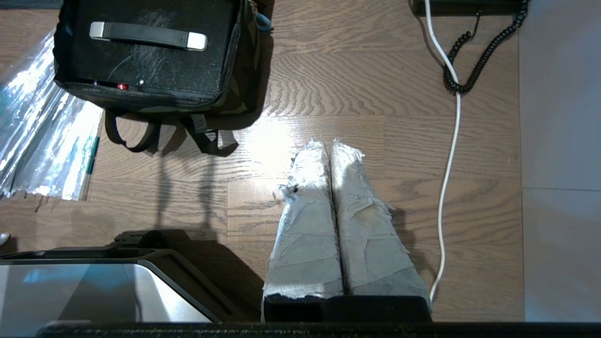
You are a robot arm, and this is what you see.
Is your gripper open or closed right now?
My gripper looks closed, or very nearly so, with its two fingers side by side.
For this image, determine the depth of the spot seen at (x=123, y=86). (in cm)
50.4 centimeters
For my depth test, please say which of the spot at pixel (x=580, y=190) and the spot at pixel (x=473, y=287) is the farther object.
the spot at pixel (x=473, y=287)
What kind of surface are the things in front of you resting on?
They are resting on a wood-look floor.
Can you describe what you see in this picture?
I see my two worn, tape-wrapped gripper fingers over a wood-look floor, with a black bag with a top handle, some shiny clear plastic, a silver and black object at the lower left, and a white cable and a coiled black cord on the right.
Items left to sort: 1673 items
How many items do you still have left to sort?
I have 1673 items left to sort.
depth of the spot at pixel (x=66, y=267)
(in cm)
38.7 centimeters
